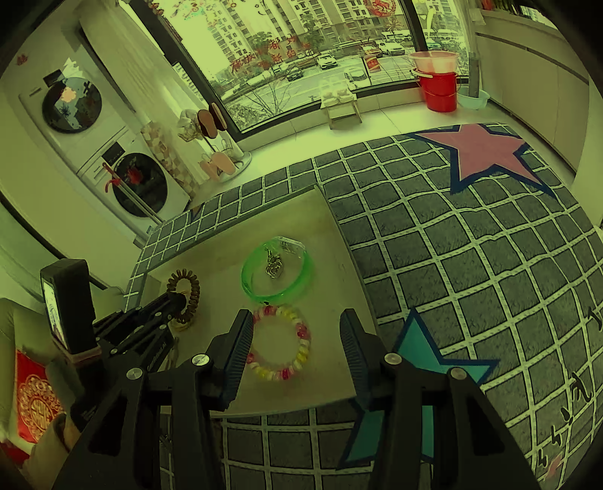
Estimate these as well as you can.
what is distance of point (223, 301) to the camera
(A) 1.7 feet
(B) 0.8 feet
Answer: (B) 0.8 feet
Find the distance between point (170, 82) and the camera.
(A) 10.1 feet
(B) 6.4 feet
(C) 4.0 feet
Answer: (C) 4.0 feet
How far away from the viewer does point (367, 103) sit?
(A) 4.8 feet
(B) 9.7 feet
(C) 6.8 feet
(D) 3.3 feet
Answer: (A) 4.8 feet
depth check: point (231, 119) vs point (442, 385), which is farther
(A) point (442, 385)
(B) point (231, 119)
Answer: (B) point (231, 119)
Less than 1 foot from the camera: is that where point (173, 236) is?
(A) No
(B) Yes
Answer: (A) No
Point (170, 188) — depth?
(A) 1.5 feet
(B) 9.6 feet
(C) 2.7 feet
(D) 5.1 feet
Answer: (D) 5.1 feet
